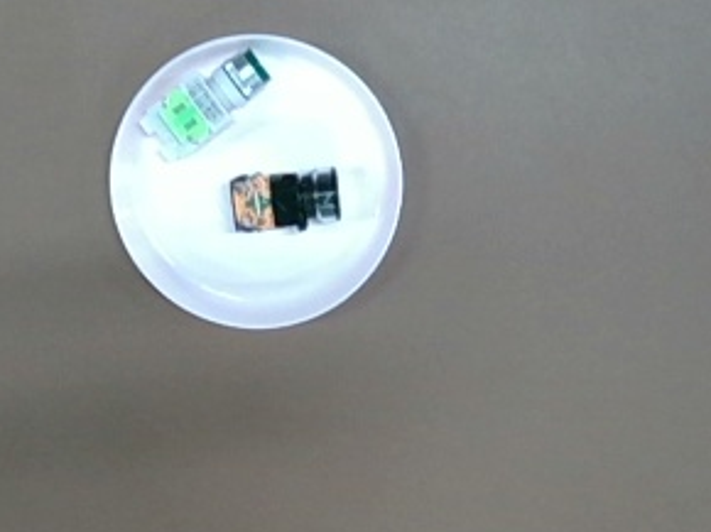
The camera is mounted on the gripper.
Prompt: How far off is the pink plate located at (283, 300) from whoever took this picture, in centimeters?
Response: 62.0 centimeters

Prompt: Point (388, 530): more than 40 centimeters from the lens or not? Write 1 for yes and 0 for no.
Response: 1

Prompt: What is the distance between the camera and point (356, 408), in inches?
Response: 25.1 inches

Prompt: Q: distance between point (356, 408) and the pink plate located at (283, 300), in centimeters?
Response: 8.9 centimeters

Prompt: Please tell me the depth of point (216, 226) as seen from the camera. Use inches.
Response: 24.2 inches

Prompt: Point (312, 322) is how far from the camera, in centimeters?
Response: 62.9 centimeters

